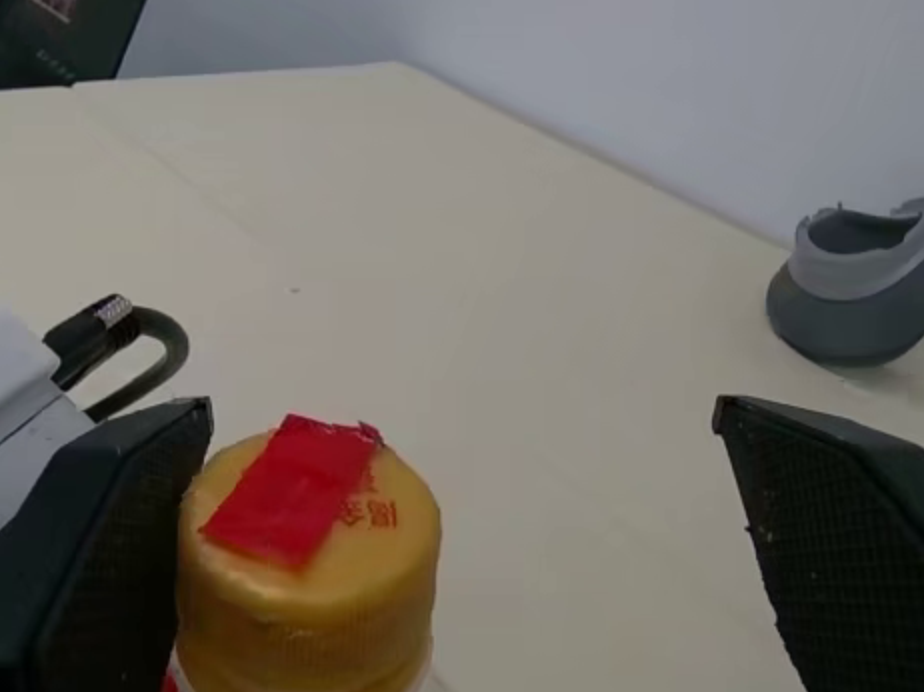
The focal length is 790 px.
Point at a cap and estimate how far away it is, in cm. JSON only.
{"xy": [307, 557], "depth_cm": 8.1}
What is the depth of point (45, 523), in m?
0.067
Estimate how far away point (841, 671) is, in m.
0.075
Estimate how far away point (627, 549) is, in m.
0.318
